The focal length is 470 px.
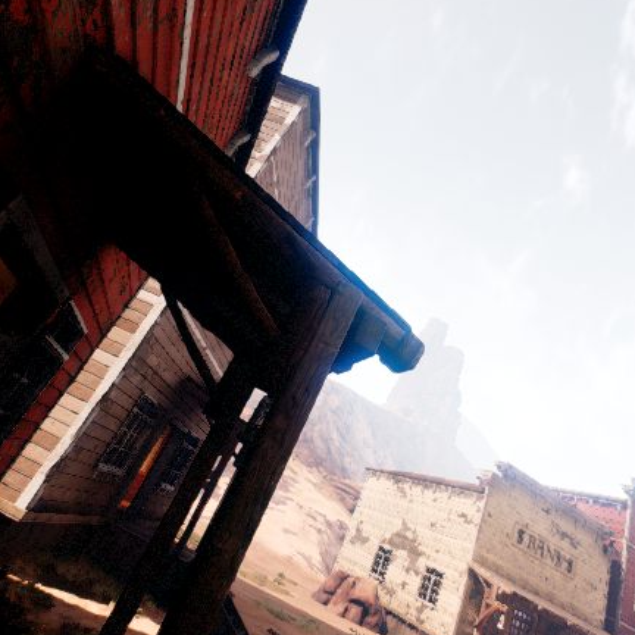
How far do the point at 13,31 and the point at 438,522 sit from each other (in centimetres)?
2643

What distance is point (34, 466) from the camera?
26.2 ft

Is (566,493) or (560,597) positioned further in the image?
(566,493)

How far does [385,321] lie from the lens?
2.72 metres

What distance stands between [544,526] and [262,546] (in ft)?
58.6

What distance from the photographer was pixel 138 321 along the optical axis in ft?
29.3

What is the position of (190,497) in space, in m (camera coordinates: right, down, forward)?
(-1.02, 1.45, 4.13)

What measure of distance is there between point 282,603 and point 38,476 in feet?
44.9

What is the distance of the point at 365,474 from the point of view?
7233cm

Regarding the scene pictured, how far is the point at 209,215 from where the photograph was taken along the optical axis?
2408 millimetres

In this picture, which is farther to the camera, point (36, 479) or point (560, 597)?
point (560, 597)

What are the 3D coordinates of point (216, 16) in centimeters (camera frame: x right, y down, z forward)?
(-79, -240, 359)

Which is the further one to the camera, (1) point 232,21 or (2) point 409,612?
(2) point 409,612

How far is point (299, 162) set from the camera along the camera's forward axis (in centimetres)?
1265

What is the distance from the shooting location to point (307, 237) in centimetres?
273

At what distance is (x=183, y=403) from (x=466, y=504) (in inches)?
675

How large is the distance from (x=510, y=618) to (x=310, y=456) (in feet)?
134

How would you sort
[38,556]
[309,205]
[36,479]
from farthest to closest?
1. [309,205]
2. [38,556]
3. [36,479]

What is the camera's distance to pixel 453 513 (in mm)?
24006

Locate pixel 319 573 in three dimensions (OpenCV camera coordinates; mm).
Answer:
(351, 17328, 34253)

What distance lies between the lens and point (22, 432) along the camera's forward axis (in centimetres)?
592

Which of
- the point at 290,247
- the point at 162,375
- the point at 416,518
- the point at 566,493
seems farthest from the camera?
the point at 566,493

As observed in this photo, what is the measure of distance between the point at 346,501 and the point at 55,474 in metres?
50.3
